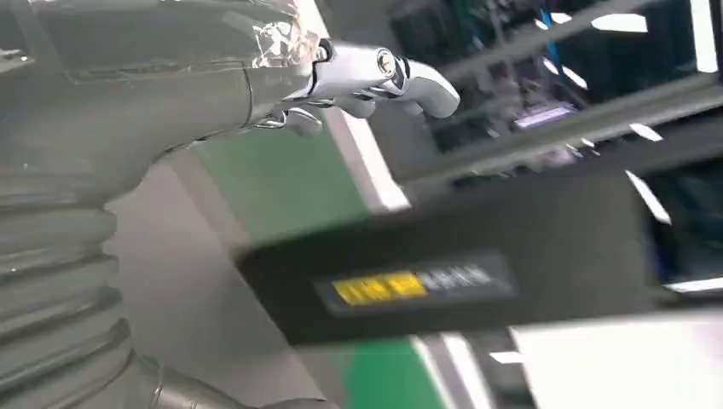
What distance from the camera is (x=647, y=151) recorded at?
0.831ft

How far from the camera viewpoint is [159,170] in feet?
1.217

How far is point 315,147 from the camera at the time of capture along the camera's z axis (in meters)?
0.685
